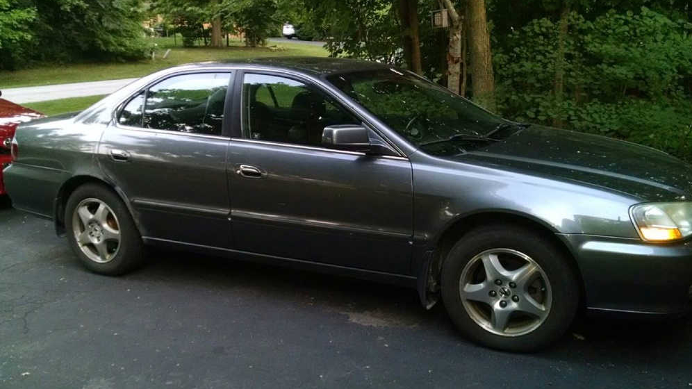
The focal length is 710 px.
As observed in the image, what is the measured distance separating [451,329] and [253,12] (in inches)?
967

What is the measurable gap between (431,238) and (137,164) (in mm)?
2237

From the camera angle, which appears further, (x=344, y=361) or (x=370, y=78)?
(x=370, y=78)

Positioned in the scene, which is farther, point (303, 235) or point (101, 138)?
point (101, 138)

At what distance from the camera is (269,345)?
4.13 m

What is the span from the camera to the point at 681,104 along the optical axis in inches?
311

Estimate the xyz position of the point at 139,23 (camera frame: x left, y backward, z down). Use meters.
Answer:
(9.47, -32.96, -7.88)

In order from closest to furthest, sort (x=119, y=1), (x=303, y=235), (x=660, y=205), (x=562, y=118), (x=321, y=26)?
(x=660, y=205)
(x=303, y=235)
(x=562, y=118)
(x=321, y=26)
(x=119, y=1)

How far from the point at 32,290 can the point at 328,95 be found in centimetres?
263

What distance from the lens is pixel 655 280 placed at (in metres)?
3.51

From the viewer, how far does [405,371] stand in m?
3.77

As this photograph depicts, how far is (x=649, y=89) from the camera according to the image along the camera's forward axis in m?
8.20

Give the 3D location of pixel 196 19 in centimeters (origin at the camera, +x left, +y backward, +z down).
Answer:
(722, -3465, -847)

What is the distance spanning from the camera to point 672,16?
9.48 metres

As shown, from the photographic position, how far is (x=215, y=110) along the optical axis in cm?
484

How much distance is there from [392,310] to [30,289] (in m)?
2.65

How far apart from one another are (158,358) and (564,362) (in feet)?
7.32

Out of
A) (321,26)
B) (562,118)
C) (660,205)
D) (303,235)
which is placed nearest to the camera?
(660,205)

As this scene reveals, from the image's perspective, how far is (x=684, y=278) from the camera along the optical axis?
11.6 ft

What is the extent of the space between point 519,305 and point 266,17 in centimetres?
3171

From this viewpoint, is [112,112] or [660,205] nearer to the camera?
[660,205]

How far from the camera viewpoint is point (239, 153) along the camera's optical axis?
15.1 ft

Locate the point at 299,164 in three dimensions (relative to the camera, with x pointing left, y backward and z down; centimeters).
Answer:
(28, -439, -18)
